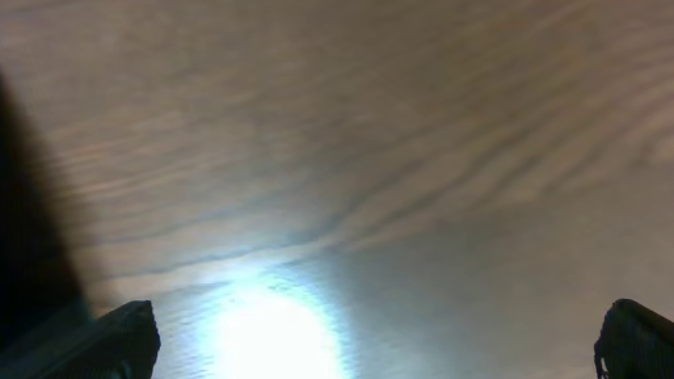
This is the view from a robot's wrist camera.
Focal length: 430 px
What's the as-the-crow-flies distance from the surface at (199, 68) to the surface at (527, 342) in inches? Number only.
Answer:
11.8
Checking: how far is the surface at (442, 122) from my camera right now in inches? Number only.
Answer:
10.9
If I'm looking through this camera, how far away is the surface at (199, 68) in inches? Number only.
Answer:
10.5
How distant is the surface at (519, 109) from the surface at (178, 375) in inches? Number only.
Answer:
11.8
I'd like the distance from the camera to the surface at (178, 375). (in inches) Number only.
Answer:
12.2
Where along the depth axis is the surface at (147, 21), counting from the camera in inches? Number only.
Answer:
10.2
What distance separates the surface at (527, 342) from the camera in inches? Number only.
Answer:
12.3
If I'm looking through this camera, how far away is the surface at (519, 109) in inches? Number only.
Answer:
10.9
